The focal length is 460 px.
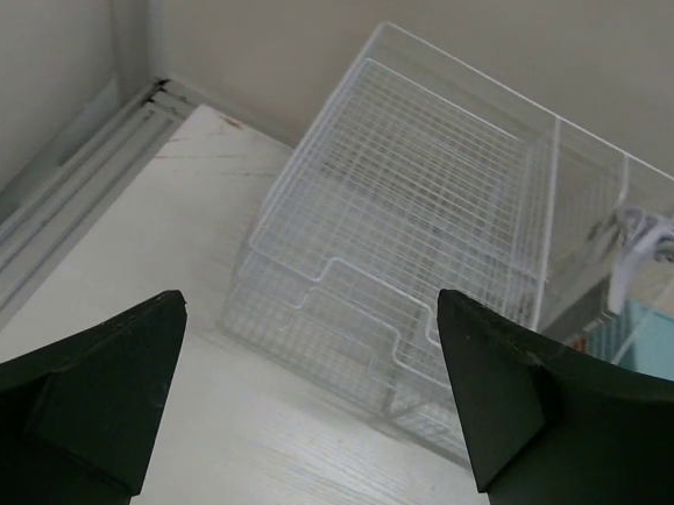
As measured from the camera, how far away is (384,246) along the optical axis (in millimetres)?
647

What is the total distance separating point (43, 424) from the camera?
75mm

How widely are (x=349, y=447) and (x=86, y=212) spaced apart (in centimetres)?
42.4

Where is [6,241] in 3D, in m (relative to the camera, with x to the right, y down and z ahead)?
(-0.379, -0.013, 0.508)

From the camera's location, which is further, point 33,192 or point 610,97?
point 33,192

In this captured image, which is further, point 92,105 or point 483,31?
point 92,105

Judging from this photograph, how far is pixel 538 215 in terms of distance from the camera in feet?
1.438

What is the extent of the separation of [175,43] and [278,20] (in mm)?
182

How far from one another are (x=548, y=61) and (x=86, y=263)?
0.551m

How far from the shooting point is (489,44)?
484 mm

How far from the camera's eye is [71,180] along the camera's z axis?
1.877ft

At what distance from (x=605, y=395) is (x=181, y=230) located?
21.93 inches

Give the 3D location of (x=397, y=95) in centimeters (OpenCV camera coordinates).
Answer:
(7.4, -19.3, 56.0)

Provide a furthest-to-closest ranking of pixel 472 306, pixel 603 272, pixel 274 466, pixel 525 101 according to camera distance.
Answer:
pixel 525 101 → pixel 274 466 → pixel 603 272 → pixel 472 306

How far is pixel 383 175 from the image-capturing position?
67.1cm

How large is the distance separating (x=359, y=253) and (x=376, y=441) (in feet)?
0.797

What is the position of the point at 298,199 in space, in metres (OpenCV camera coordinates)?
(-0.054, -0.075, 0.641)

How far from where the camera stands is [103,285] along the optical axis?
504 millimetres

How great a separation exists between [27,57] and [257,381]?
44.1 centimetres

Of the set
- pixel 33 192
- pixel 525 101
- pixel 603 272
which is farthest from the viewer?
pixel 33 192

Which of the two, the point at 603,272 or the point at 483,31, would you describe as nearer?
the point at 603,272

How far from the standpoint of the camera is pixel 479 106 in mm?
534

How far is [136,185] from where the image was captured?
0.579 metres
